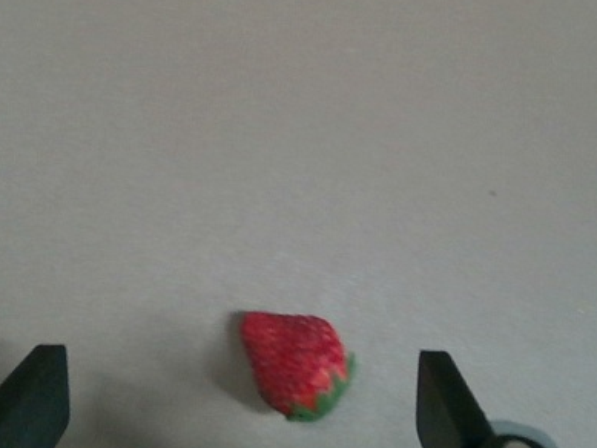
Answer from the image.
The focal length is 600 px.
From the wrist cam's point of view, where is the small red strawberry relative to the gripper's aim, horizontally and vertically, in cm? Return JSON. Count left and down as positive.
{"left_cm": -1.6, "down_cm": 0.0}
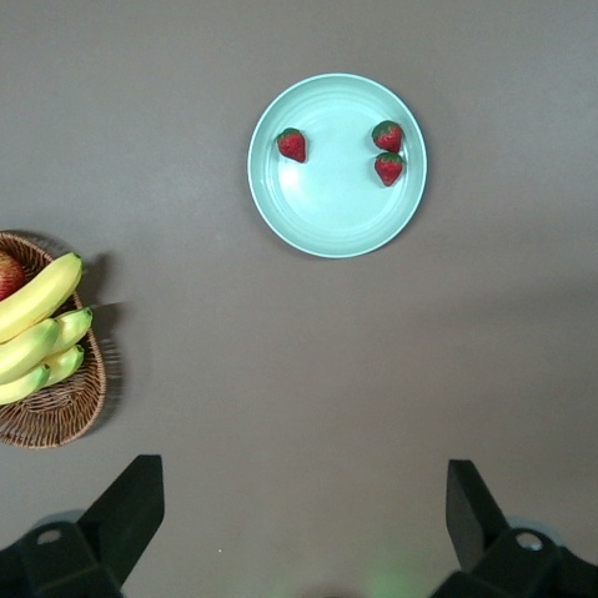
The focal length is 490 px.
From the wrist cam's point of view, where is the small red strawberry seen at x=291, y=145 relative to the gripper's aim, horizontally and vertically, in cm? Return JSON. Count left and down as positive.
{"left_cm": 3.9, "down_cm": -20.2}
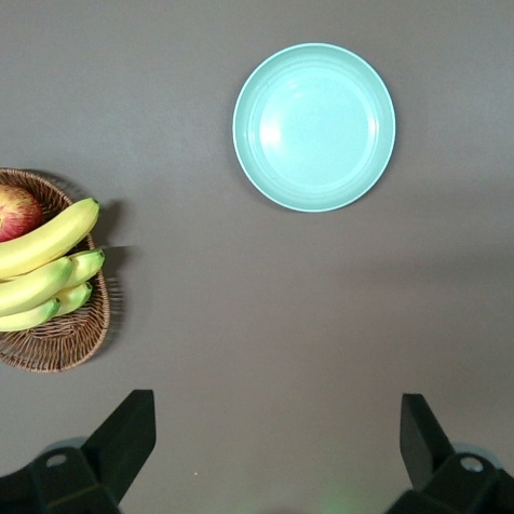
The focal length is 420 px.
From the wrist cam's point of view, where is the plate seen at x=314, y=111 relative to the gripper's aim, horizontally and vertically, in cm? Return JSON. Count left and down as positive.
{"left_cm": -2.2, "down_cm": -21.5}
